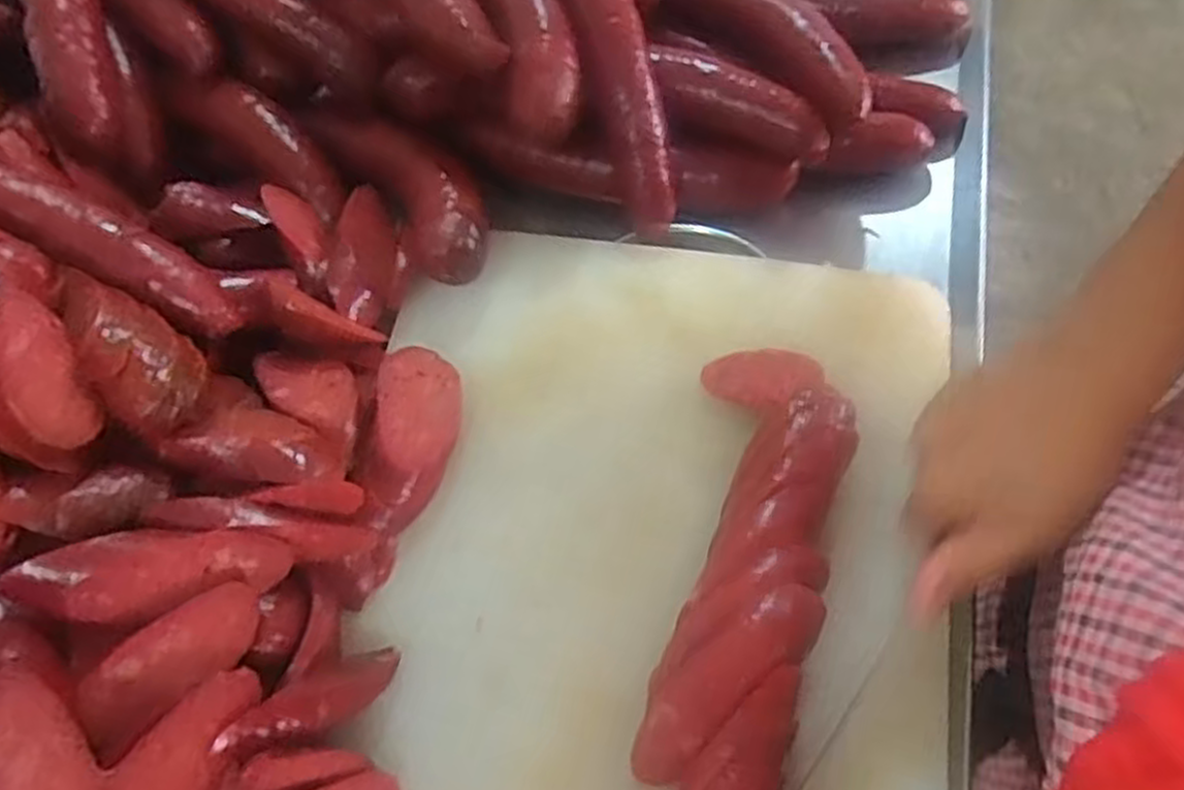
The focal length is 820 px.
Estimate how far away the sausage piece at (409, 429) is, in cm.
40.8
